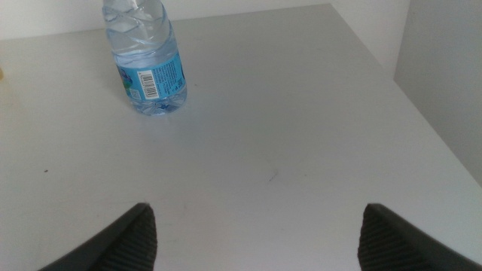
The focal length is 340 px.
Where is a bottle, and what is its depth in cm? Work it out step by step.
Position in the image: (139, 32)
Edges: (116, 62), (176, 43)
Size in the image = √((176 - 116)² + (62 - 43)²) = 63 px
Actual size ≈ 6.4 cm
Depth = focal length × actual size / size in the image = 340 × 6.4 / 63 = 34.5 cm
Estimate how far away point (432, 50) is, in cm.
59.2
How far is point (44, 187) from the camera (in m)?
0.31
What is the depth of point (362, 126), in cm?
33.8
